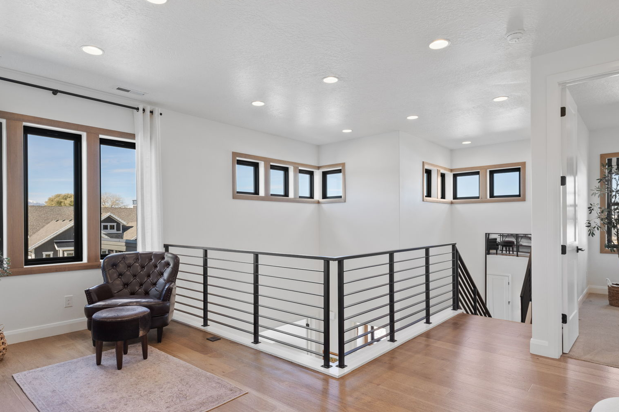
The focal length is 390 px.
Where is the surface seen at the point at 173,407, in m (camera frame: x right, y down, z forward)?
(-0.89, 1.32, 2.49)

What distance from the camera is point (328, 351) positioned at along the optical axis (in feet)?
10.2

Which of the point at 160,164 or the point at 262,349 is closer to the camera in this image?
the point at 262,349

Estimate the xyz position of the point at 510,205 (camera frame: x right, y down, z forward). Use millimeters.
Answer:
(3609, -5, 7069)

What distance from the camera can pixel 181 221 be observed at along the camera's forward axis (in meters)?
5.20

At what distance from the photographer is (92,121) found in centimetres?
443

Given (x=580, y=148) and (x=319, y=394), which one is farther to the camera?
(x=580, y=148)

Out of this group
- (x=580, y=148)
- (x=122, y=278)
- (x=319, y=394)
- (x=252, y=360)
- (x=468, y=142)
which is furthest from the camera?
(x=468, y=142)

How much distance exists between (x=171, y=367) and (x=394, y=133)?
4.75 m

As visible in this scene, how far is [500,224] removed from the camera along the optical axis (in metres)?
7.15

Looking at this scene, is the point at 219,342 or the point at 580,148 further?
the point at 580,148

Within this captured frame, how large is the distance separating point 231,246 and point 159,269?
166cm

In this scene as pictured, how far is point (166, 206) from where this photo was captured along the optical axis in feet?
16.5

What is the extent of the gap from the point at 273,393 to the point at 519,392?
5.67 feet

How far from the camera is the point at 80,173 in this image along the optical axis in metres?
4.40

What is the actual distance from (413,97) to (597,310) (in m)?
3.69

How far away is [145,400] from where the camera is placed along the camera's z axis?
2.59 m

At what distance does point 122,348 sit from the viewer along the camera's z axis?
3151mm

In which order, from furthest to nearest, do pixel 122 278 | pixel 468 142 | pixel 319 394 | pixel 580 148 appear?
pixel 468 142, pixel 580 148, pixel 122 278, pixel 319 394

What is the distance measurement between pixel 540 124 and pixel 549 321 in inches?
67.5

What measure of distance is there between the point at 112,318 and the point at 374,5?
308 cm

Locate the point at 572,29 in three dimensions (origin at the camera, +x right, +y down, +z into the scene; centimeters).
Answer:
(198, -133, 302)

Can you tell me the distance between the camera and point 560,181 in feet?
11.0
